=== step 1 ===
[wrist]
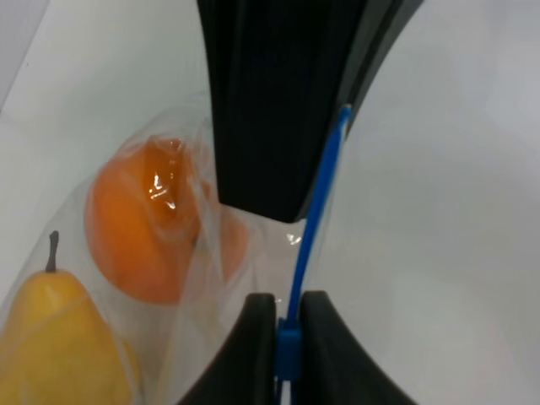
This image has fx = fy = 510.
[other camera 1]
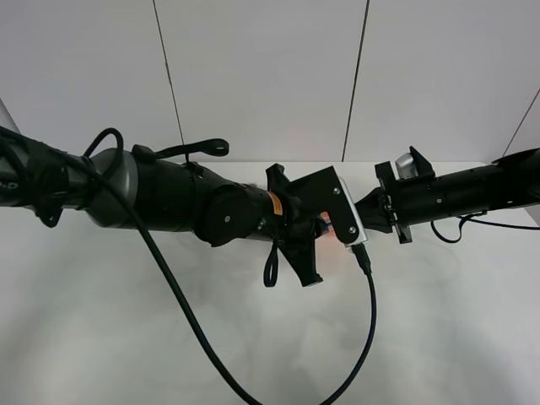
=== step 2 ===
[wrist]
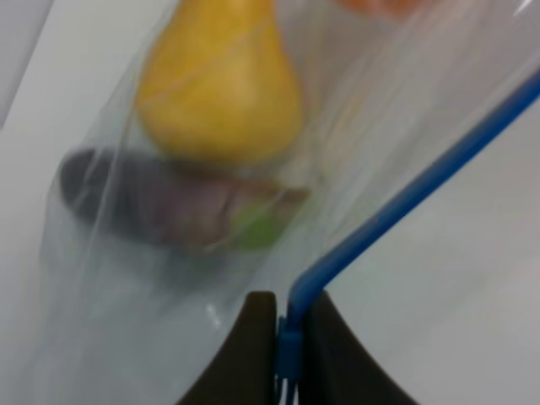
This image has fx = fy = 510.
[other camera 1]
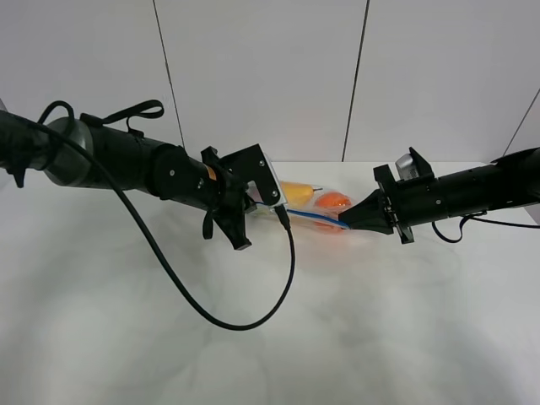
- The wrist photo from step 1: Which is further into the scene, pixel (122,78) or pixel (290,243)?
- Pixel (122,78).
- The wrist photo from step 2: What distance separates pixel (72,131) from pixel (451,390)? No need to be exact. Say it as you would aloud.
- Twenty-five centimetres.
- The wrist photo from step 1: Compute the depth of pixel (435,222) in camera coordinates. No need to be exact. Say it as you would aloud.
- Twenty-four centimetres.
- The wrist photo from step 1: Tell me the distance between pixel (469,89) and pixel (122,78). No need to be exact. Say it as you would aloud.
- Twenty-three centimetres.
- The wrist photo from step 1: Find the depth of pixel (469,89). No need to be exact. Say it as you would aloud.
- Twenty-five centimetres.
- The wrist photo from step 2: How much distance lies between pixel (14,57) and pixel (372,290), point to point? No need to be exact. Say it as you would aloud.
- Twenty-eight centimetres.
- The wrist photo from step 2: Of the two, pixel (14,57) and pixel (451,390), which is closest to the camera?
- Pixel (451,390).
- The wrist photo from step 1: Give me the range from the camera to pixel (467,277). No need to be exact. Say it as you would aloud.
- Twenty-two centimetres.
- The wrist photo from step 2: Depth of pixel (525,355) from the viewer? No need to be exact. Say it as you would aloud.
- Eighteen centimetres.
